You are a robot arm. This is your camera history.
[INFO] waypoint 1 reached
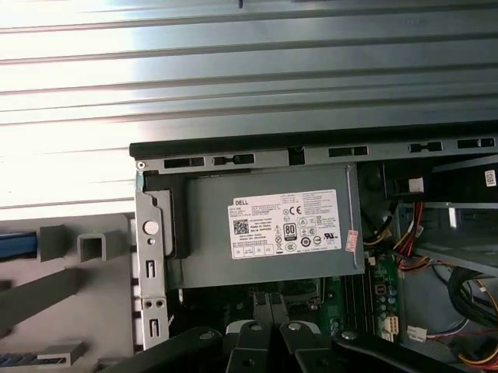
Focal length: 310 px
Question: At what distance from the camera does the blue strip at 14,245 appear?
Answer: 0.295 m

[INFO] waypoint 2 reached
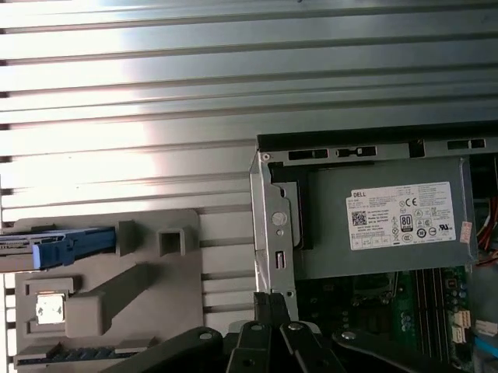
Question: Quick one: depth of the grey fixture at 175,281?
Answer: 0.364 m

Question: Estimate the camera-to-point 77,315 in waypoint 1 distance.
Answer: 0.359 m

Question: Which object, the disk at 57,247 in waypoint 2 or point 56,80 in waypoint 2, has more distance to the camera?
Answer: Point 56,80 in waypoint 2

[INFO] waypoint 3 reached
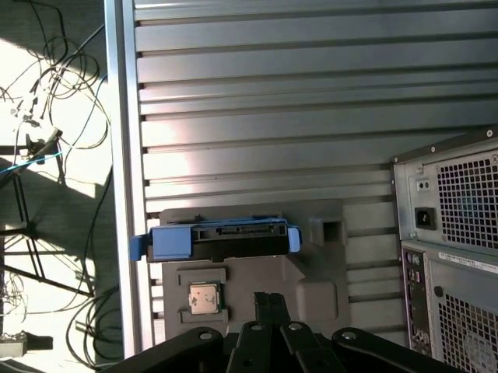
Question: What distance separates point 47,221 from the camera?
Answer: 1.178 m

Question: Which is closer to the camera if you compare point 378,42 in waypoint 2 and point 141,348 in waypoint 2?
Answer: Point 141,348 in waypoint 2

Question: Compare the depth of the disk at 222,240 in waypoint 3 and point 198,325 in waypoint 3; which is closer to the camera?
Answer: The disk at 222,240 in waypoint 3

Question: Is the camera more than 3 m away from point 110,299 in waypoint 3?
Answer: No

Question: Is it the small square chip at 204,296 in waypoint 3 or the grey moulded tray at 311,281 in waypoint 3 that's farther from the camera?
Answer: The small square chip

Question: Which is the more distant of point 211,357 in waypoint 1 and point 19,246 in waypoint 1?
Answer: Point 19,246 in waypoint 1

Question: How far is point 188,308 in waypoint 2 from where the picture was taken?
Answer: 0.363 m

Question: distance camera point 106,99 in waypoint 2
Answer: 0.376 m

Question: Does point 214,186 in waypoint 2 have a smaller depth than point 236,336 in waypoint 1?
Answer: No

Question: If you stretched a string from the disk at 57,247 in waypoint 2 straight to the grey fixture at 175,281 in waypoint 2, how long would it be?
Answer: 0.167 m

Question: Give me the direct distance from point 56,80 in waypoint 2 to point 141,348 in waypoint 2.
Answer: 0.336 m

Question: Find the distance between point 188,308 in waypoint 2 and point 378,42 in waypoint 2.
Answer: 0.405 m

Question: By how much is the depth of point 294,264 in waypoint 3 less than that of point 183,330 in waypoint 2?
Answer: 0.051 m

